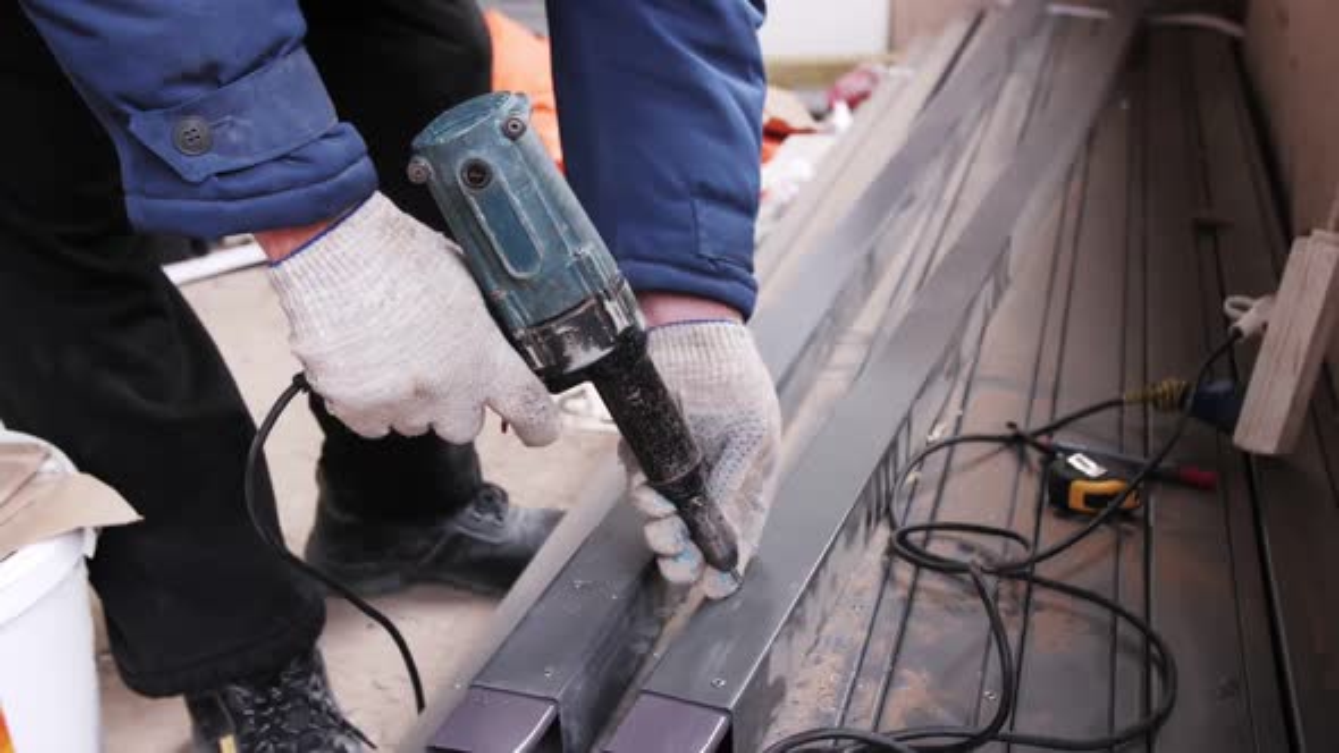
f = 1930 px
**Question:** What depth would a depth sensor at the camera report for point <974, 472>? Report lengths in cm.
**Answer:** 154 centimetres

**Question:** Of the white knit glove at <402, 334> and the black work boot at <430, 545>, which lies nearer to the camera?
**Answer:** the white knit glove

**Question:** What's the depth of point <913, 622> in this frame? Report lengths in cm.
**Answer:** 137 centimetres

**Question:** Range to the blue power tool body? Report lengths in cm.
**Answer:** 104 centimetres

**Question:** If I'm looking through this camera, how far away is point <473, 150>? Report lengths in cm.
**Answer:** 100 centimetres

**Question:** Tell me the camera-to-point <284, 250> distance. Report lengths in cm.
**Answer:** 105 centimetres

